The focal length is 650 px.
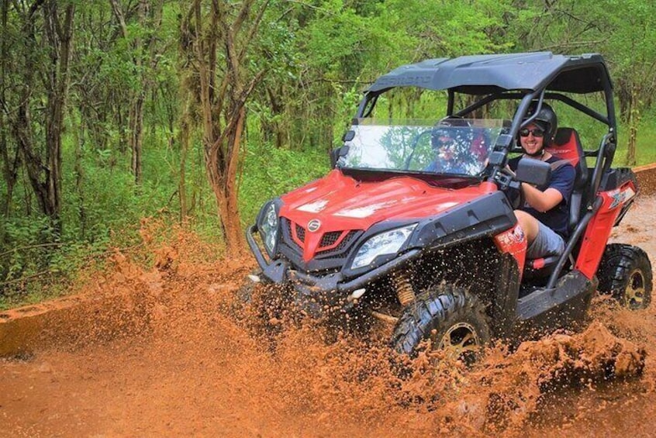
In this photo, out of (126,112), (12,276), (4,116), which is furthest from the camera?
(126,112)

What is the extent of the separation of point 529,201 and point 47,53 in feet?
18.6

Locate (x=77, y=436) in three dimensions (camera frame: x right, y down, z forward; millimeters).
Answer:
(-1269, 1102, 3316)

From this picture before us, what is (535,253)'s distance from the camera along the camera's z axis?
14.2 ft

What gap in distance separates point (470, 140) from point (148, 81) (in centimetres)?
730

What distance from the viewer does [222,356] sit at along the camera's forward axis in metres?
4.16

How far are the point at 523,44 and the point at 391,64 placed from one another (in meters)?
5.62

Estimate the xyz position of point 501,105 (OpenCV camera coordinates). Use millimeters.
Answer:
(3948, -2579, 14883)

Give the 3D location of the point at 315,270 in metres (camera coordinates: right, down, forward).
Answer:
(-0.06, 0.28, 3.52)

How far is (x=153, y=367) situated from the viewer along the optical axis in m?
4.13

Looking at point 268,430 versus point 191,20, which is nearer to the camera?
point 268,430

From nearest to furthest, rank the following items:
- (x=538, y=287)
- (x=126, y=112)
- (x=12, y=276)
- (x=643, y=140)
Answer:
1. (x=538, y=287)
2. (x=12, y=276)
3. (x=126, y=112)
4. (x=643, y=140)

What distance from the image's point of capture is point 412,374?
3.21 meters

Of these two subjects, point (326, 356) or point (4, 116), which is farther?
point (4, 116)

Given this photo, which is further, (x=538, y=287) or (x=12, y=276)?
(x=12, y=276)

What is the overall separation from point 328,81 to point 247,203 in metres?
3.16

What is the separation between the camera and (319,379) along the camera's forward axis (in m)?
3.42

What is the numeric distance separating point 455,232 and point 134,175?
7497mm

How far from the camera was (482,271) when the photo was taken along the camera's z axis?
3.81m

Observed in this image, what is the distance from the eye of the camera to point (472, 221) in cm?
351

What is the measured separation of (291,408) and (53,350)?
1899 millimetres

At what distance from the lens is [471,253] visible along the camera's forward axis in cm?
375

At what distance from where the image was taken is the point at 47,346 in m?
4.44
